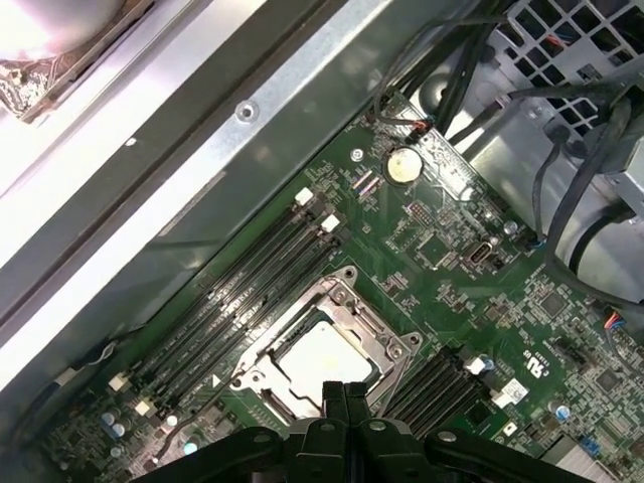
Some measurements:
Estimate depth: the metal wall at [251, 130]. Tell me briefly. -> 8.7 centimetres.
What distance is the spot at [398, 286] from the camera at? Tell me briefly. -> 23.8 centimetres, roughly.
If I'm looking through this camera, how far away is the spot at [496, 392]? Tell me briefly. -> The camera is 22.4 centimetres from the spot at [496, 392].
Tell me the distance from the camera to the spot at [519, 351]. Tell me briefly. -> 23.9 centimetres or so.
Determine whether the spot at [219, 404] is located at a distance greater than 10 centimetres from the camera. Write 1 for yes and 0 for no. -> 1
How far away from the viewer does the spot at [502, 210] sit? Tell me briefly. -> Somewhere near 23.3 centimetres.
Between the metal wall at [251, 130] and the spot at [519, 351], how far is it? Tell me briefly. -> Roughly 22.3 centimetres.
